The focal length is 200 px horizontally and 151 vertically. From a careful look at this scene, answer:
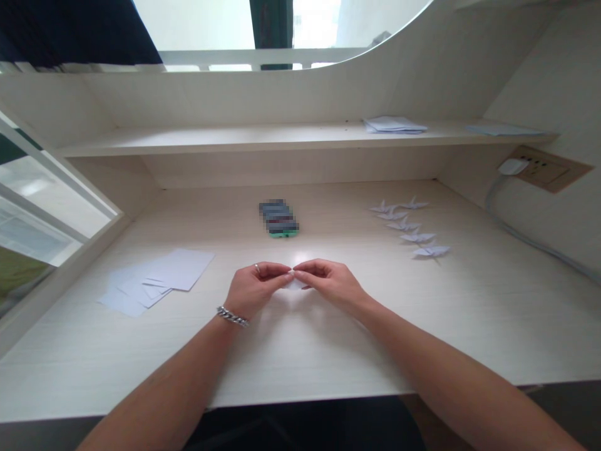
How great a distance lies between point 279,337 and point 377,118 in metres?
0.691

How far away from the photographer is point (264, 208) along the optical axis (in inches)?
21.15

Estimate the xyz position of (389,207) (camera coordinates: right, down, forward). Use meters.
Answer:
(0.246, -0.065, 0.565)

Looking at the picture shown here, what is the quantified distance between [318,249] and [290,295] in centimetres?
14.8

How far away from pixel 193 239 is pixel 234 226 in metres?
0.103

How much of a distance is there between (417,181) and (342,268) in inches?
23.88

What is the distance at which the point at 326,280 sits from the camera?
0.952 feet

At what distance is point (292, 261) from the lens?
16.03 inches

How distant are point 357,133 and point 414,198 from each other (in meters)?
0.317

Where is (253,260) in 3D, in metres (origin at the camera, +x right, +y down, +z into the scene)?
(-0.101, 0.100, 0.418)

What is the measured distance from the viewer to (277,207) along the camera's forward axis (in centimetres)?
53.9

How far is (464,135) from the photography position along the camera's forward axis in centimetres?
43.2

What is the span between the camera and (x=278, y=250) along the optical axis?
1.446 feet

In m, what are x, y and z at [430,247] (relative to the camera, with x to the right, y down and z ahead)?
(0.278, 0.063, 0.442)

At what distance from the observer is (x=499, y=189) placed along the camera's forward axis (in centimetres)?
53.3

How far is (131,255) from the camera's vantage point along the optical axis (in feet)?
1.338

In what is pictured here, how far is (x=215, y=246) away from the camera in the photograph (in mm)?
444

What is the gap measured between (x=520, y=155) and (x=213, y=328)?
768 mm
